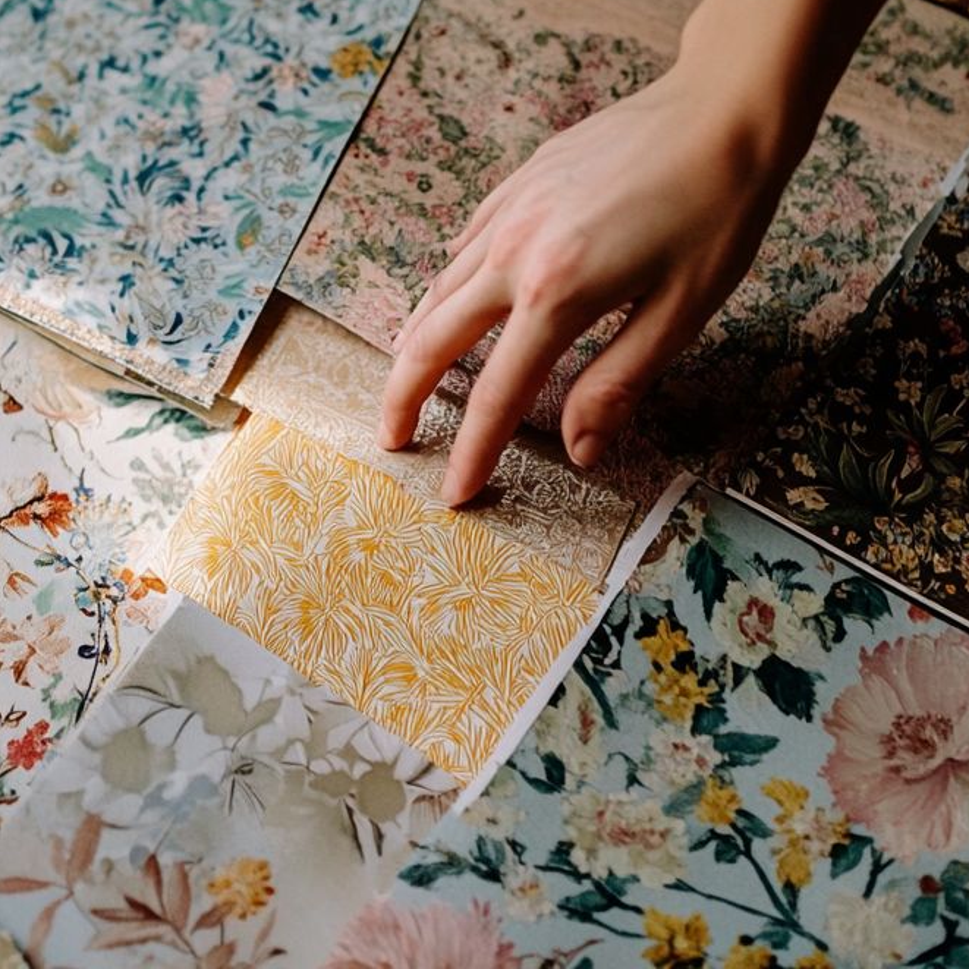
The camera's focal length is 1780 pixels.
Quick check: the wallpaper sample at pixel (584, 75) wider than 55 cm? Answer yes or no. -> No
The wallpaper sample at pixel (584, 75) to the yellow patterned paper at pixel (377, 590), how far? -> 21.8 cm
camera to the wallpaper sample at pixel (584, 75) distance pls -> 68.9 cm
